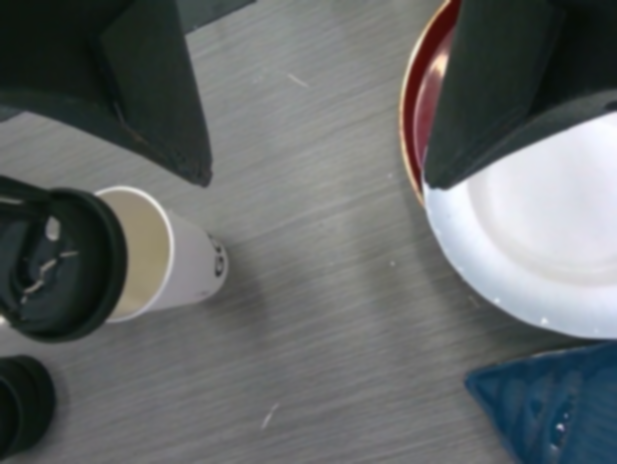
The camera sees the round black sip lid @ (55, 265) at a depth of 21.3 centimetres.
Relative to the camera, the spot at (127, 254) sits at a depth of 22.8 centimetres.
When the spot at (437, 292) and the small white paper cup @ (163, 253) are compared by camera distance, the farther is the spot at (437, 292).
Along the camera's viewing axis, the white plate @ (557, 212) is 28.8 centimetres out.
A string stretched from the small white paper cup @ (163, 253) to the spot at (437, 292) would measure 20.3 centimetres.
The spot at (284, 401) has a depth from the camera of 32.6 centimetres.
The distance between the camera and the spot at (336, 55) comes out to 36.3 centimetres.
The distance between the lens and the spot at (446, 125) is 12.4 centimetres.
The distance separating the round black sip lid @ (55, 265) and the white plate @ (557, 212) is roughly 32.5 centimetres.
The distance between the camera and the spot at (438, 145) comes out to 13.3 centimetres.
